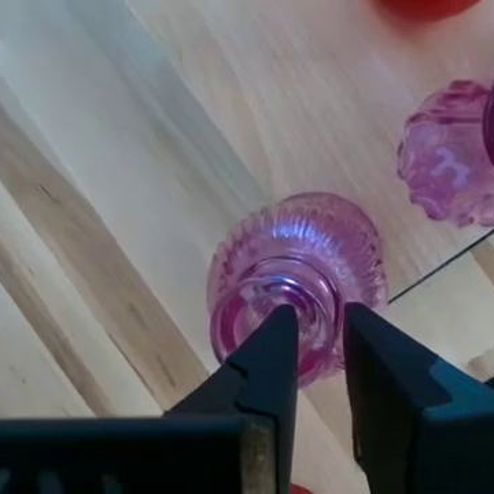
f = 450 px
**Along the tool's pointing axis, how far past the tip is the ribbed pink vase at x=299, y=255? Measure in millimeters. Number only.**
15

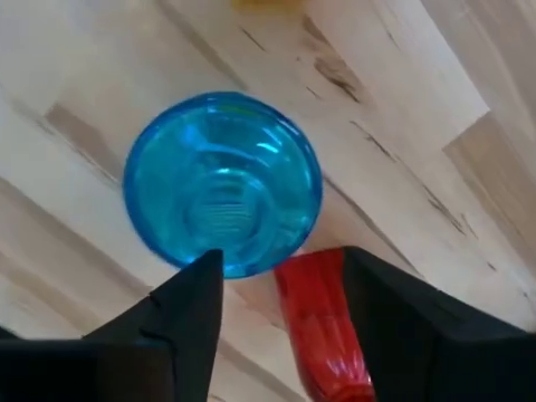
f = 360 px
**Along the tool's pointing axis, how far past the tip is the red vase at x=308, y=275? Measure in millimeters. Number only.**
88

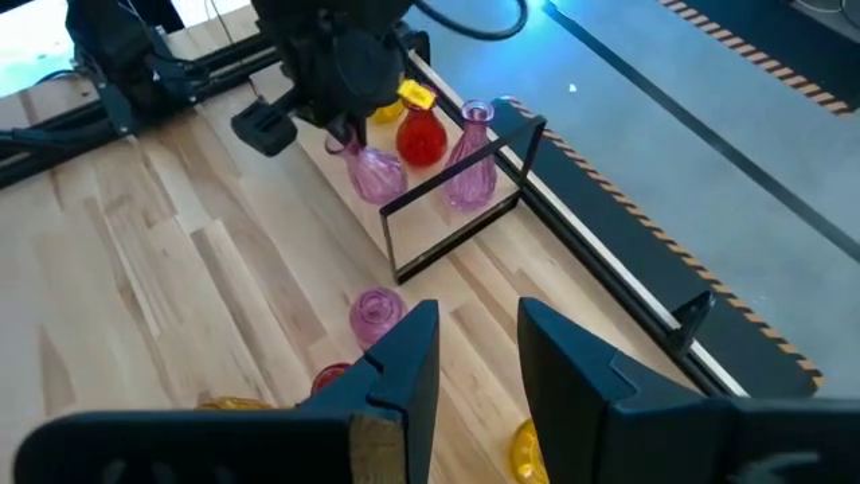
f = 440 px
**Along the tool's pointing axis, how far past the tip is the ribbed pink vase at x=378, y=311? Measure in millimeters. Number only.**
280

